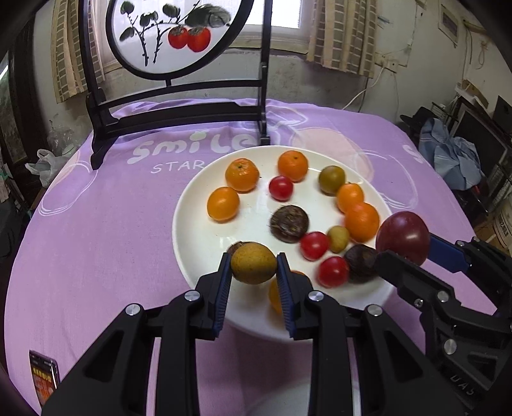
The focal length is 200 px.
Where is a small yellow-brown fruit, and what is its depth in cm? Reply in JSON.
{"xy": [253, 263], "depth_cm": 10.6}
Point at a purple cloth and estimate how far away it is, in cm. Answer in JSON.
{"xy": [112, 224], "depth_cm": 21.4}
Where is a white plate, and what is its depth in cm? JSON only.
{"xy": [189, 221], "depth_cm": 20.2}
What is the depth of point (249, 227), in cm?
22.1
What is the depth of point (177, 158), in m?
0.296
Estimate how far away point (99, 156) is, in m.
0.303
